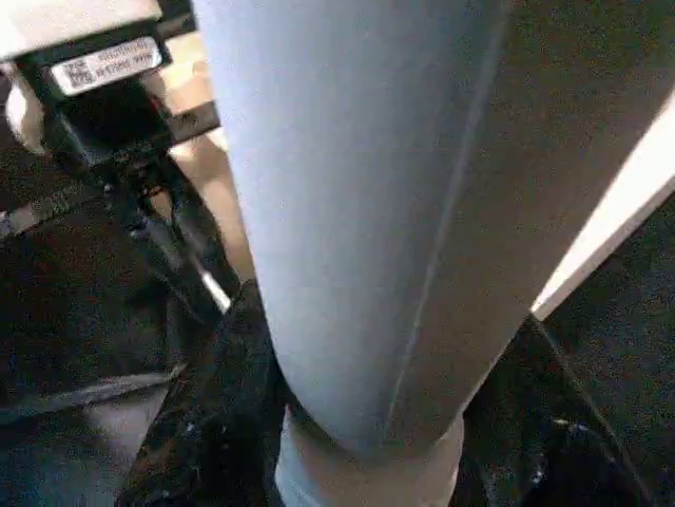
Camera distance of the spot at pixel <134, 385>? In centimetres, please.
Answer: Its depth is about 17.3 cm.
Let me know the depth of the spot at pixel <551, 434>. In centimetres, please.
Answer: It's roughly 6.9 cm from the lens.
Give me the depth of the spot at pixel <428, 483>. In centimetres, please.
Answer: 9.7 cm, roughly.
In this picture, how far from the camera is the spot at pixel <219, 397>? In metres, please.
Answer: 0.071 m.
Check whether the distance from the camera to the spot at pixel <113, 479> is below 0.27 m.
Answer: Yes
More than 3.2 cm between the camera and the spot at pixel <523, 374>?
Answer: Yes
